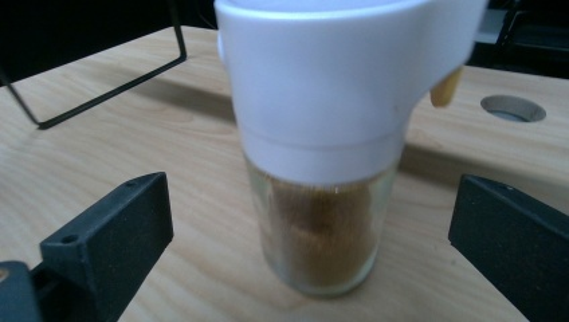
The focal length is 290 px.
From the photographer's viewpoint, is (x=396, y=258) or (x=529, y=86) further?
(x=529, y=86)

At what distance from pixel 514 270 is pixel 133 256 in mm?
98

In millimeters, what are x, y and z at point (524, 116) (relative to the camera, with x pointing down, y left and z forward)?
(-45, -241, 291)

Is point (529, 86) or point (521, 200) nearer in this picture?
point (521, 200)

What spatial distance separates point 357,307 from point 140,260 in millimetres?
137

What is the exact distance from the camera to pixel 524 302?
7.2cm

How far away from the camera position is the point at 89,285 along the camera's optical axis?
2.31 inches

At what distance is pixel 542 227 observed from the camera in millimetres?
67

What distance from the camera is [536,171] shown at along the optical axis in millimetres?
218

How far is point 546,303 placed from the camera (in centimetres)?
6.7

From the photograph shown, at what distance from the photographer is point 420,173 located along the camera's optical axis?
0.779 ft

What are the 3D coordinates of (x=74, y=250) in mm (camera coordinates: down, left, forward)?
(17, 40, 56)

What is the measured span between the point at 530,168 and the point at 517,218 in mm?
197

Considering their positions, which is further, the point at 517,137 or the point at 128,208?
the point at 517,137

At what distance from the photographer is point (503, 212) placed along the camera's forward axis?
0.08m

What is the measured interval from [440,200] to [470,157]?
0.06 metres

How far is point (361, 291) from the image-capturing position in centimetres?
17.6
